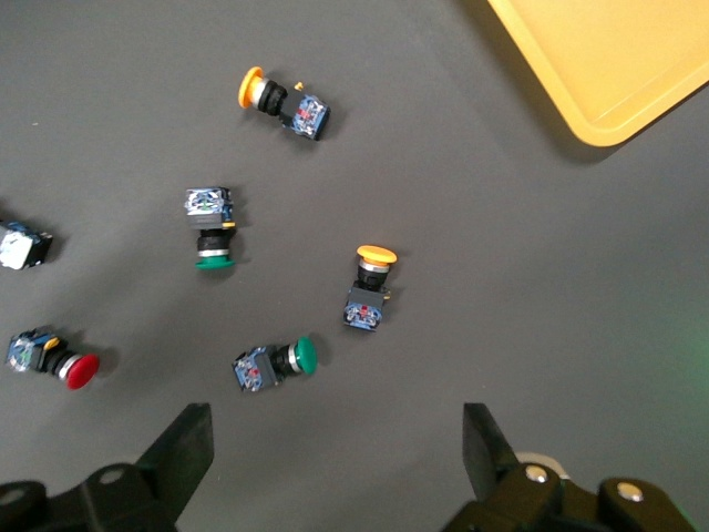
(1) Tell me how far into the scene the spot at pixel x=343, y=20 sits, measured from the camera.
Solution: 39.6 centimetres.
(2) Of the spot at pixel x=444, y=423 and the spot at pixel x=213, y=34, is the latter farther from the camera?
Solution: Nope.
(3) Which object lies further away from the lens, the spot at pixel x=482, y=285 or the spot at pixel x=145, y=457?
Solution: The spot at pixel x=482, y=285.
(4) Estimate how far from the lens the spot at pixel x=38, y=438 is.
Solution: 48.6 centimetres.
